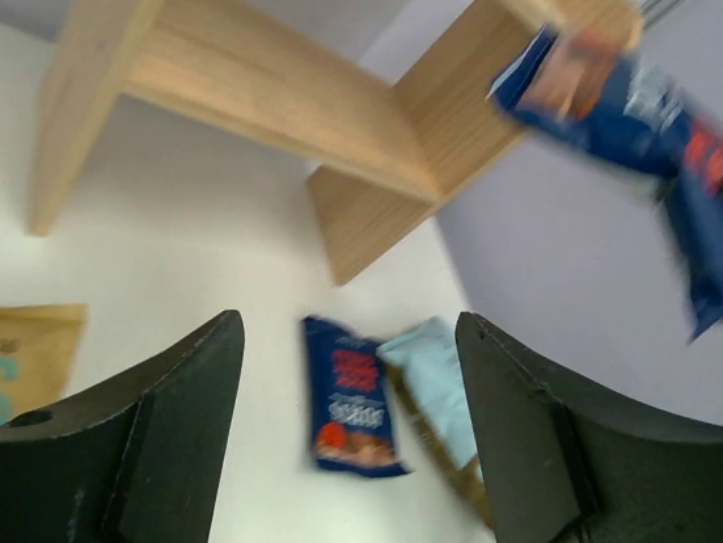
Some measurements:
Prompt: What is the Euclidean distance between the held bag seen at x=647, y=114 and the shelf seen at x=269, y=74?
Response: 0.366 m

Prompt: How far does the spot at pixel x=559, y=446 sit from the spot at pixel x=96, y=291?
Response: 0.508 m

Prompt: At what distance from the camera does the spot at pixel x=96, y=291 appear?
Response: 0.497 m

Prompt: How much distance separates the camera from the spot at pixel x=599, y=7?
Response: 0.500 m

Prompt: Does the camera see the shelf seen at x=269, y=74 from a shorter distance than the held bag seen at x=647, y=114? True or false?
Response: false

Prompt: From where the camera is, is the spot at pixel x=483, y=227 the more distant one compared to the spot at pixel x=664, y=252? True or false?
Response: true

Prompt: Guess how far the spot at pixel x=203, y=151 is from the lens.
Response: 0.704 m

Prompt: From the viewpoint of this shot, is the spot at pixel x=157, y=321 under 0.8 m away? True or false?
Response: true

